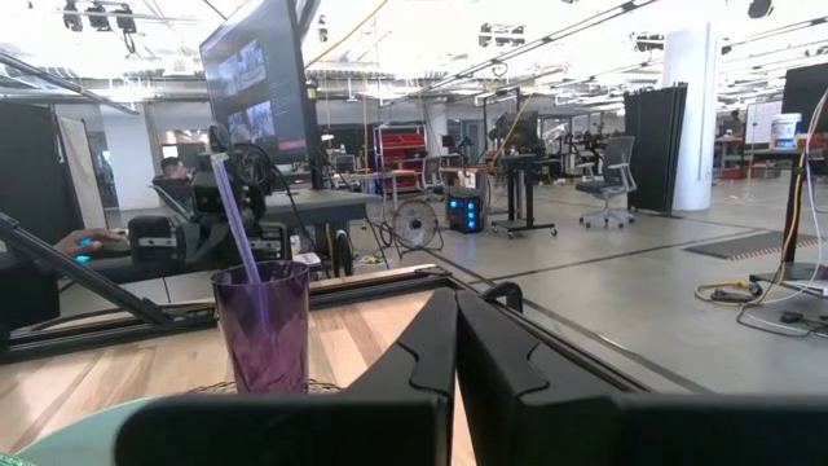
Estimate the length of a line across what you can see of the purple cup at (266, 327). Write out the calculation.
Real size ≈ 7.5 cm
Opposite edges: (221, 327), (307, 327)
Size in pixels = 307 - 221 = 86 px
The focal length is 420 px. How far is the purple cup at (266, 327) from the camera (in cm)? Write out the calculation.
Distance = focal length × real size / size in pixels = 420 × 7.5 / 86 = 36.6 cm
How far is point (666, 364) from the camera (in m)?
2.04
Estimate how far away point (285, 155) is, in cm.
109.7
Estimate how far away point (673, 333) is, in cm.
234.8
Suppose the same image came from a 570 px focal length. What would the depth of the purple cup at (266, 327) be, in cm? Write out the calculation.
Distance = focal length × real size / size in pixels = 570 × 7.5 / 86 = 49.7 cm
